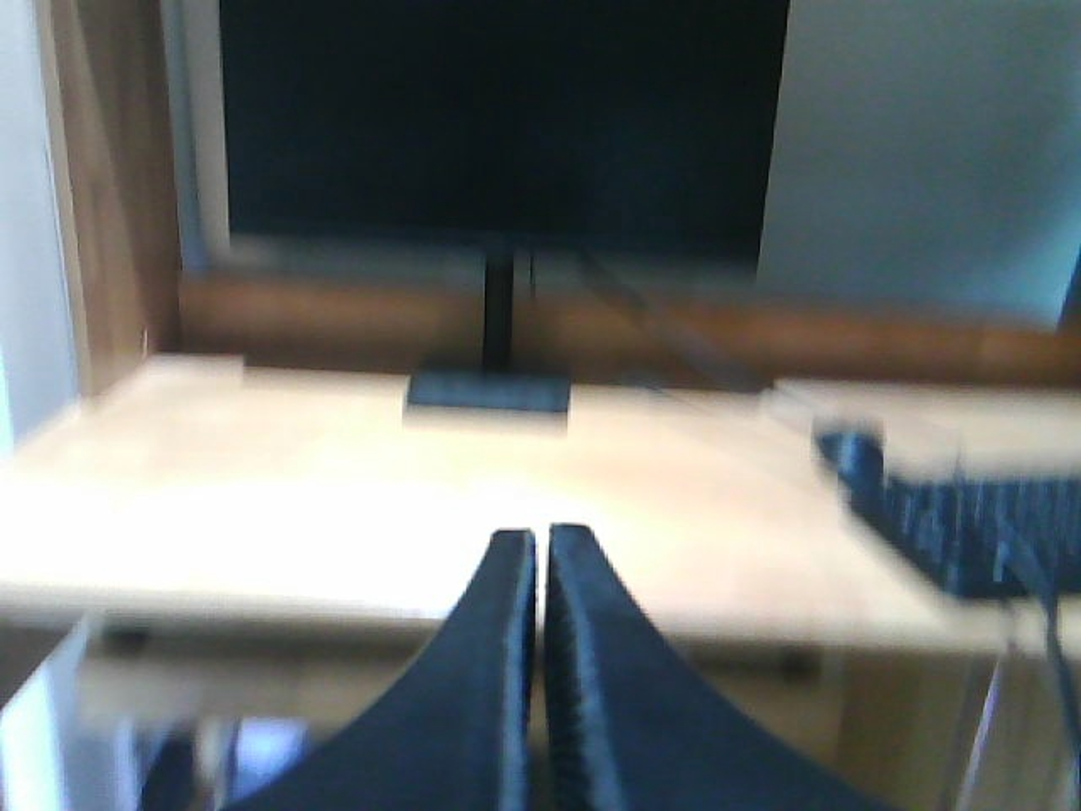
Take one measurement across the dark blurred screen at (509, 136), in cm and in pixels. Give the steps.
Actual span ≈ 56.1 cm
Edges: (227, 136), (772, 136)
Apparent span = 772 - 227 = 545 px
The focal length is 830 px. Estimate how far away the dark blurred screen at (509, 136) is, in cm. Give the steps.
Distance = focal length × actual span / apparent span = 830 × 56.1 / 545 = 85.4 cm
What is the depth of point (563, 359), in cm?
106.2
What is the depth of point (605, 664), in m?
0.080
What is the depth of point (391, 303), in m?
1.039
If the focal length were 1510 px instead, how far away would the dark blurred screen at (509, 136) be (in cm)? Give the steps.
Distance = focal length × actual span / apparent span = 1510 × 56.1 / 545 = 155.4 cm
